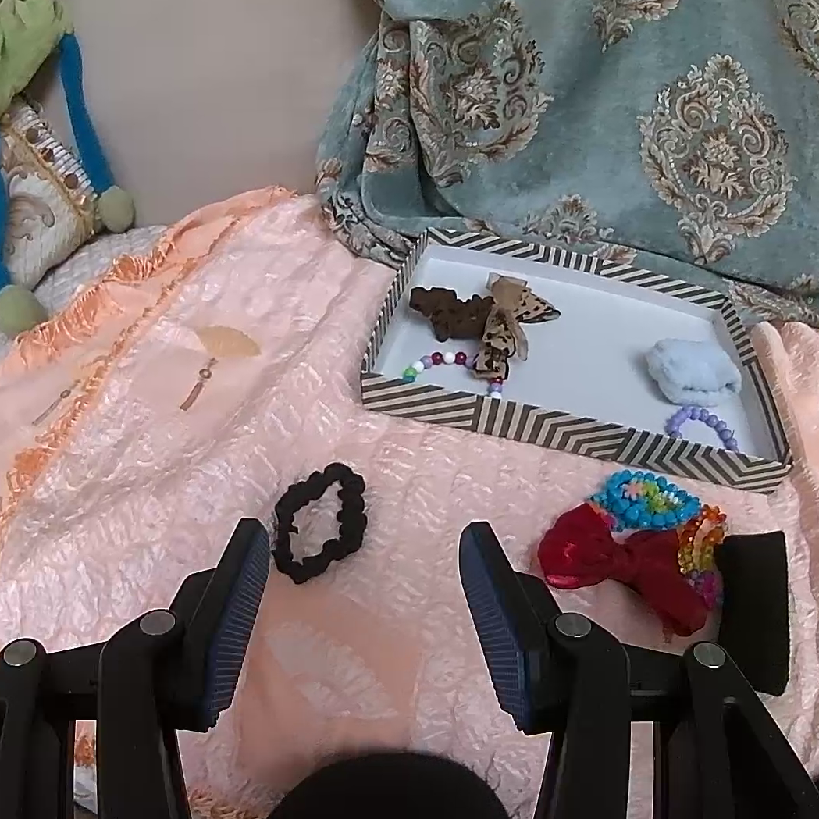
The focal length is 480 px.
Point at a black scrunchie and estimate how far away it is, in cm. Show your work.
Location: (352, 516)
Endpoints: (296, 483), (341, 559)
Size in the image = √((341 − 296)² + (559 − 483)²) = 88 px
True size ≈ 5.0 cm
Depth = focal length × true size / size in the image = 480 × 5.0 / 88 = 27.3 cm
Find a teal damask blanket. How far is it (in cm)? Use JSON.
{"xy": [686, 93], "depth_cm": 35.6}
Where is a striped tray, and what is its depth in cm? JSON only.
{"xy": [504, 418], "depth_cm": 30.0}
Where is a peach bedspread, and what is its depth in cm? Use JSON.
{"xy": [65, 495], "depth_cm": 28.5}
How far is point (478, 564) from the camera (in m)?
0.101
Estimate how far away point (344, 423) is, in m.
0.328
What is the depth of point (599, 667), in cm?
6.2
